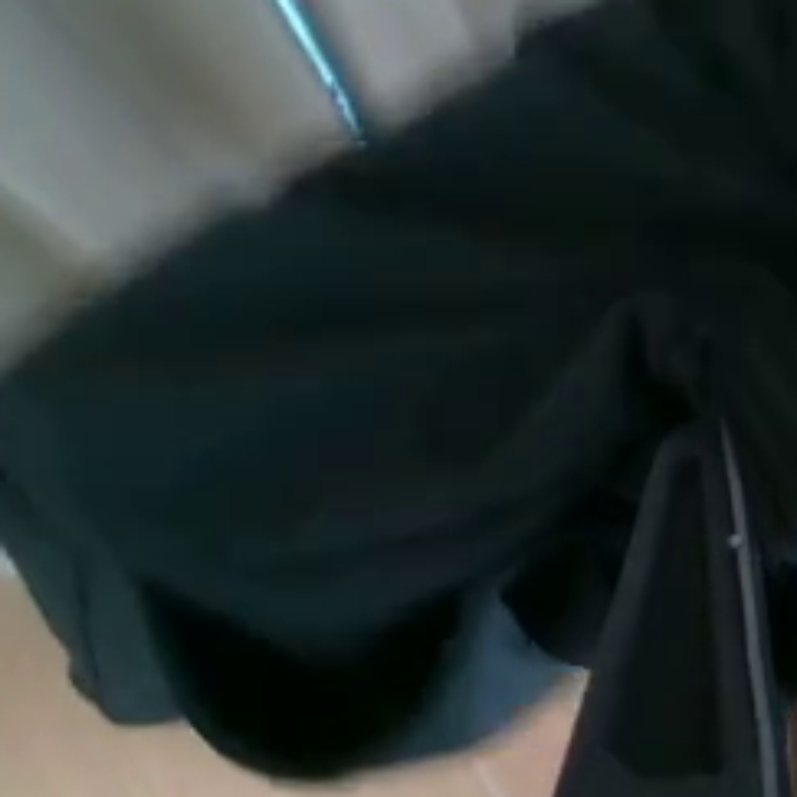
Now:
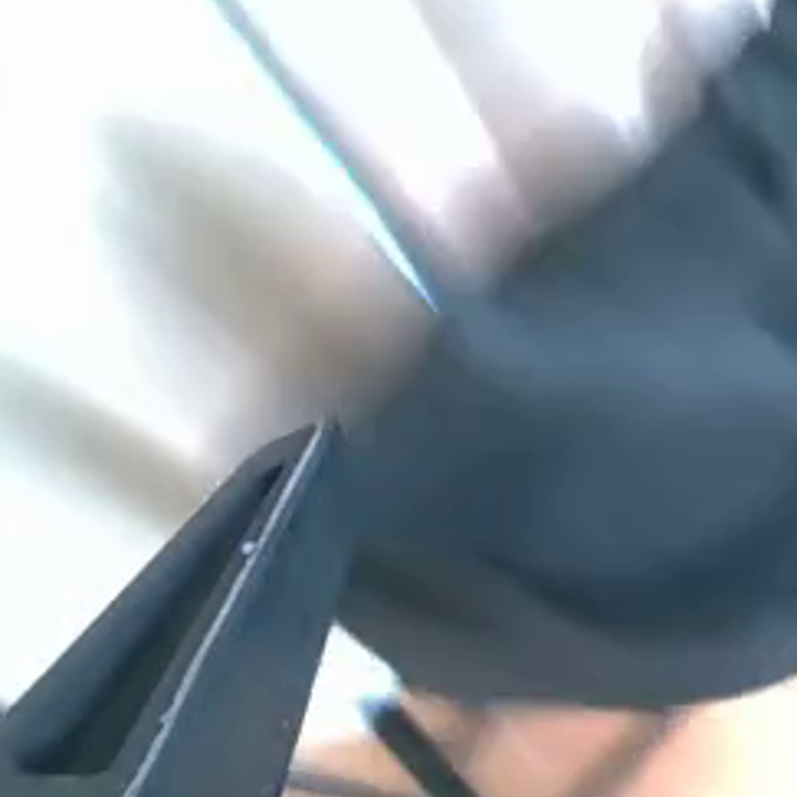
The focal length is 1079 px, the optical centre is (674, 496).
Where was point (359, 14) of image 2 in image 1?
out of view
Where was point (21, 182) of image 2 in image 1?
out of view
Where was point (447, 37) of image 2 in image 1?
out of view
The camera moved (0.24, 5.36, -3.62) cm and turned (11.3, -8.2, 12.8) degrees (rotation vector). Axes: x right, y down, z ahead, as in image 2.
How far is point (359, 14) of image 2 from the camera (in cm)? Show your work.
Same point in image 1: out of view, so can't triangulate
Depth ≈ 73.1 cm
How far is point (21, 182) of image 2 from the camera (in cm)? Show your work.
Same point in image 1: out of view, so can't triangulate
Depth ≈ 64.5 cm
